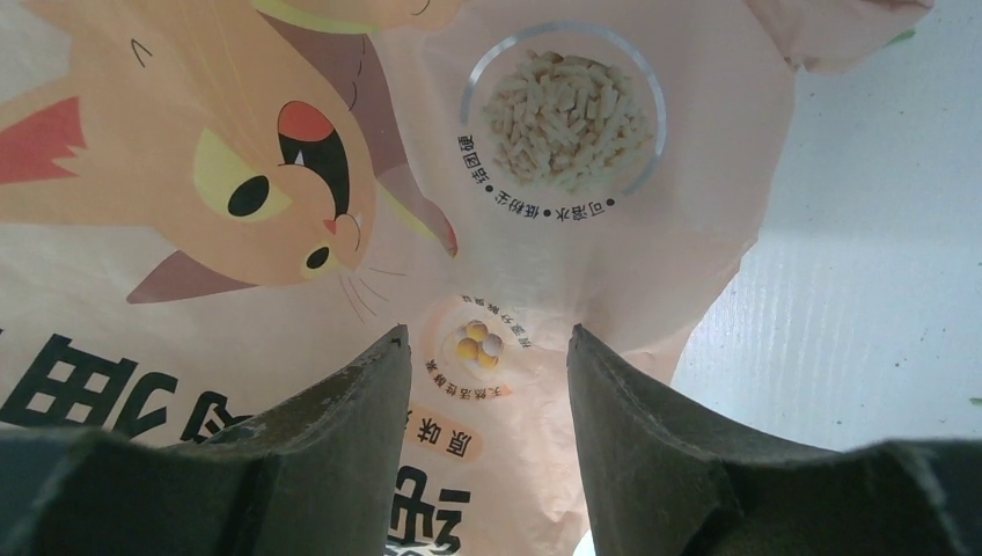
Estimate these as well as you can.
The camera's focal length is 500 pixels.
| fingertip distance (the bag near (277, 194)) (mm) | 78 |
